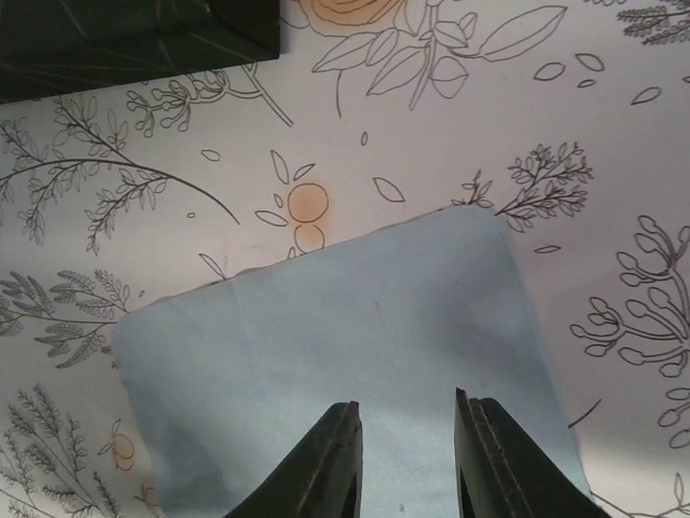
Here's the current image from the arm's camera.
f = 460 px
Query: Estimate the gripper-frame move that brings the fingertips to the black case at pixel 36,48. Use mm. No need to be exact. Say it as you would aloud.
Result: Left ninety-eight millimetres, then up seventy-one millimetres, then forward fifty-four millimetres
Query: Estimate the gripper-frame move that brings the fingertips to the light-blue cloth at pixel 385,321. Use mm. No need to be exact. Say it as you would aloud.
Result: Left nine millimetres, then up four millimetres, then forward thirty-four millimetres
